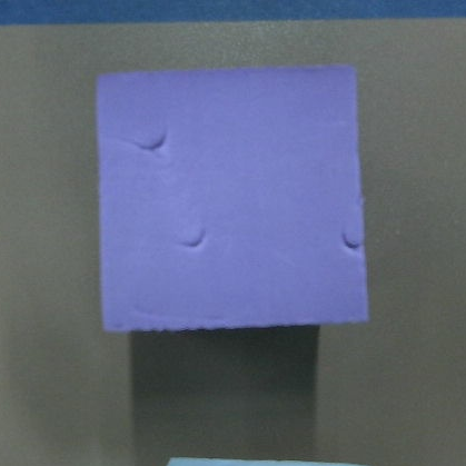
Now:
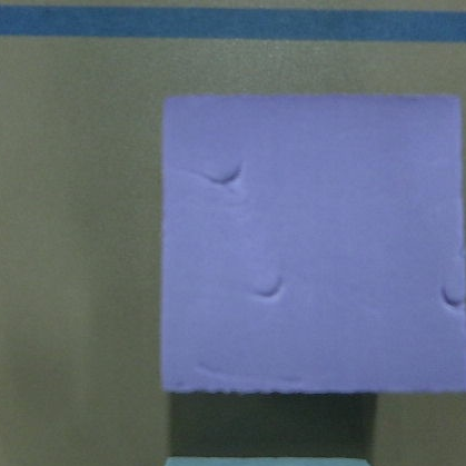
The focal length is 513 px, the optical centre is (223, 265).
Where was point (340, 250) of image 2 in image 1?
[254, 204]
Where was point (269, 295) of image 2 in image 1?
[194, 245]
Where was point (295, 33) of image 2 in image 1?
[234, 15]
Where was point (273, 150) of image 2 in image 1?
[193, 119]
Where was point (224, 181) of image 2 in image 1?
[152, 148]
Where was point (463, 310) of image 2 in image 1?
[361, 252]
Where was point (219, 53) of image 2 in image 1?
[165, 36]
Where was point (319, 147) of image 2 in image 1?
[234, 115]
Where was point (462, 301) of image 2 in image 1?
[360, 244]
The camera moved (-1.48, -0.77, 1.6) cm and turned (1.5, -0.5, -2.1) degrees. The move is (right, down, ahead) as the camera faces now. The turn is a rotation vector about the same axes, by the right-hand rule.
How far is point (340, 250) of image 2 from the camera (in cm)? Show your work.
Same point in image 1: (254, 204)
Lens distortion: small
With the camera's turn undone = (254, 204) rotated by (-1.5, 0.5, 2.1) degrees = (260, 219)
Parallax in x = 260 - 340 = -80 px
Pixels from centre = 260 - 223 = 37 px
Depth = (focal length * move right - pixels from centre * move ahead) / parallax = (513 * (-1.48) - 37 * 1.6) / (-80) = (-759.24 - 59.2) / (-80) = -818.44 / (-80) = 10.2 cm
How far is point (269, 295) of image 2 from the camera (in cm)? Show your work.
Same point in image 1: (194, 245)
Lens distortion: small
With the camera's turn undone = (194, 245) rotated by (-1.5, 0.5, 2.1) degrees = (199, 257)
Parallax in x = 199 - 269 = -70 px
Pixels from centre = 199 - 223 = -24 px
Depth = (focal length * move right - pixels from centre * move ahead) / parallax = (513 * (-1.48) - (-24) * 1.6) / (-70) = (-759.24 - (-38.4)) / (-70) = -720.84 / (-70) = 10.3 cm
